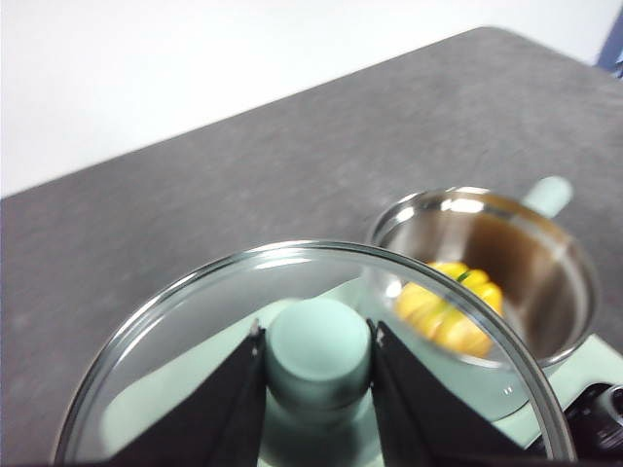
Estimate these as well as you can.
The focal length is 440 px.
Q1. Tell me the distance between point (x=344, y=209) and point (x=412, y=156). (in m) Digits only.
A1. 0.149

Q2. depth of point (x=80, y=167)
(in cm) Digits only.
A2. 58.5

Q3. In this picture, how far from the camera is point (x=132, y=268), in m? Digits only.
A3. 0.477

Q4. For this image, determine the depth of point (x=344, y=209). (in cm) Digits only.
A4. 54.7

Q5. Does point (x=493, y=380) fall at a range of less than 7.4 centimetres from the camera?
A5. No.

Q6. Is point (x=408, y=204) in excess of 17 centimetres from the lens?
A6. Yes.

